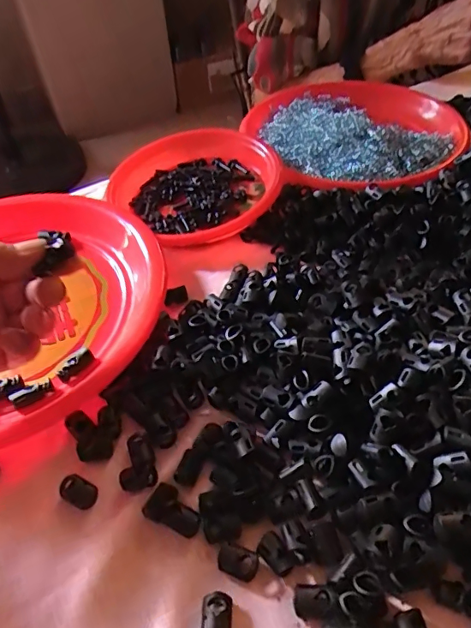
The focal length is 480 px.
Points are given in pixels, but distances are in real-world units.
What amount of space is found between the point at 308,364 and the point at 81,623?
0.596 feet

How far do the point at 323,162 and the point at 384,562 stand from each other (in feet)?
1.141

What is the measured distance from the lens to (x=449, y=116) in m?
0.480

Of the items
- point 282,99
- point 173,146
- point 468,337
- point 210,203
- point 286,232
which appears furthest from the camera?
point 282,99

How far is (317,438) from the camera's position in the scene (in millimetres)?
274

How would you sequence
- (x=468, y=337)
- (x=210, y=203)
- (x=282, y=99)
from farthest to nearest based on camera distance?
(x=282, y=99) > (x=210, y=203) > (x=468, y=337)

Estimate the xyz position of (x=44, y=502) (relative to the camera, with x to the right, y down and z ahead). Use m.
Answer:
(-0.110, 0.108, 0.275)

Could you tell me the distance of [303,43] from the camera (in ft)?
2.169

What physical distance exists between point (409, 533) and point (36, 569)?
0.193m

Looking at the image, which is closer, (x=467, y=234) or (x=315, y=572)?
(x=315, y=572)

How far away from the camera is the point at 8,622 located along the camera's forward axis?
0.772 feet

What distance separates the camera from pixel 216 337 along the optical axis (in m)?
0.340

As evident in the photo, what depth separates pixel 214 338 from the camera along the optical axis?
33.8 cm

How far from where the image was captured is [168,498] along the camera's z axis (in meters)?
0.263

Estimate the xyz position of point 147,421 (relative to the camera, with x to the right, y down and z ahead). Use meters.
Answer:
(-0.055, 0.067, 0.299)

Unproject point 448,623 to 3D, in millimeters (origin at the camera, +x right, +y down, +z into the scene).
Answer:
(99, 143, 224)

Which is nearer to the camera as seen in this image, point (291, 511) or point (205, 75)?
point (291, 511)

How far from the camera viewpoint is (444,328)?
12.53 inches

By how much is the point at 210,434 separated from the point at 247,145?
0.306m

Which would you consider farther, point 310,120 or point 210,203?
point 310,120

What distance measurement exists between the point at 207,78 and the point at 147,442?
1.522 meters

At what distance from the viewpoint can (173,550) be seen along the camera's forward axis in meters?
0.254
